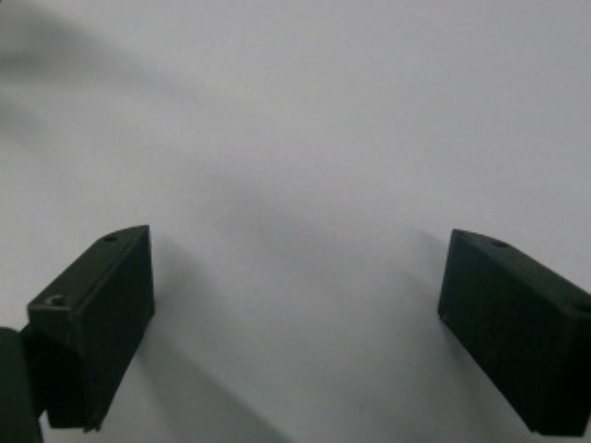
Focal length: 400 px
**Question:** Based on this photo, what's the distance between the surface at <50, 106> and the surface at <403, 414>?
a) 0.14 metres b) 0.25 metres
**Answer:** a

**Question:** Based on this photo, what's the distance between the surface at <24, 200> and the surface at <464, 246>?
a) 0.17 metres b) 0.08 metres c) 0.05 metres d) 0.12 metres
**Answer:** d

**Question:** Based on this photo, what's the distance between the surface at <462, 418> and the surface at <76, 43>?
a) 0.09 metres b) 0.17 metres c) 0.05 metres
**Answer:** b

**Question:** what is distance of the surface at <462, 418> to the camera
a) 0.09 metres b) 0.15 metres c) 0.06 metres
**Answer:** a

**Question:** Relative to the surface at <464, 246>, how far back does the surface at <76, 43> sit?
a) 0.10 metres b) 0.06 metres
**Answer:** b

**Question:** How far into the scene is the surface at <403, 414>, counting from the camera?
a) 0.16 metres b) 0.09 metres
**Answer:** b

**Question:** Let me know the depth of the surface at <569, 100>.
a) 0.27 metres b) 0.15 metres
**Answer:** b

